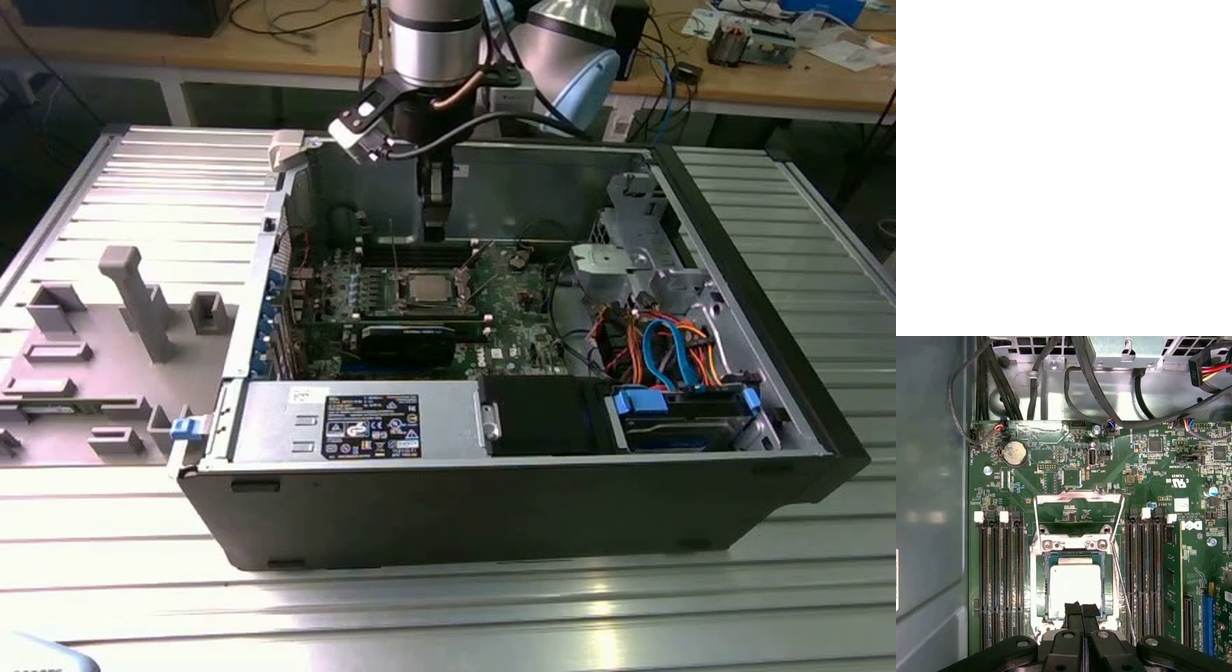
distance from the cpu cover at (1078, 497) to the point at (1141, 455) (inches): 2.7
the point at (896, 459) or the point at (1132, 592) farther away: point at (1132, 592)
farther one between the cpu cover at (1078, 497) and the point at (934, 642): cpu cover at (1078, 497)
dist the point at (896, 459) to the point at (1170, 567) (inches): 8.0
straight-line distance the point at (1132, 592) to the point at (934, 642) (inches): 6.1
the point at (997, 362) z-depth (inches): 9.9
